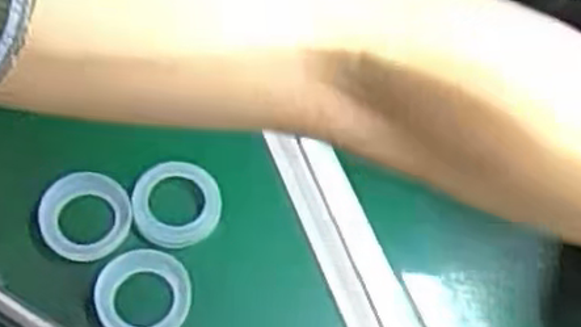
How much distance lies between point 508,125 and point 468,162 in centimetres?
2.6

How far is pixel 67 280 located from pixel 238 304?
4.27 inches

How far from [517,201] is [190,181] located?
0.302 metres

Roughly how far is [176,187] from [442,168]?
299 mm

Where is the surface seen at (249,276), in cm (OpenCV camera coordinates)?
(-2.6, 7.2, 57.1)

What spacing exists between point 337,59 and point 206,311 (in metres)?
0.327

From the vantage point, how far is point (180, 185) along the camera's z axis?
583mm

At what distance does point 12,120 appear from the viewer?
0.613 meters

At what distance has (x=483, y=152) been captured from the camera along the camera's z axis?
29.8cm

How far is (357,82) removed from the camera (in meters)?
0.281

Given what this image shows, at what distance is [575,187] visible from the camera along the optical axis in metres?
0.300

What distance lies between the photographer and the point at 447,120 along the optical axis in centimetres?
28.7

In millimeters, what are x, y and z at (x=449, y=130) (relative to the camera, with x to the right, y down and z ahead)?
(51, -11, 292)

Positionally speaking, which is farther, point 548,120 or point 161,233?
point 161,233

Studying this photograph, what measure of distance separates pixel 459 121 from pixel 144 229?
1.077 ft

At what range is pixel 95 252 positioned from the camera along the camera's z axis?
56.3cm

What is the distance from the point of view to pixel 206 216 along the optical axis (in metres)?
0.577

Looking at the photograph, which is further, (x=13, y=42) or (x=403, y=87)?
(x=403, y=87)

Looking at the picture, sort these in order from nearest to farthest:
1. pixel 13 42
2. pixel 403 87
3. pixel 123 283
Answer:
pixel 13 42, pixel 403 87, pixel 123 283

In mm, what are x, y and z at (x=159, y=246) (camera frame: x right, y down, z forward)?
(-84, 53, 573)

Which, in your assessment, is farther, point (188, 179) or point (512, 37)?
point (188, 179)

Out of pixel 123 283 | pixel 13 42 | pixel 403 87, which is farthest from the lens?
pixel 123 283

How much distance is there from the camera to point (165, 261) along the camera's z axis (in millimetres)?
560
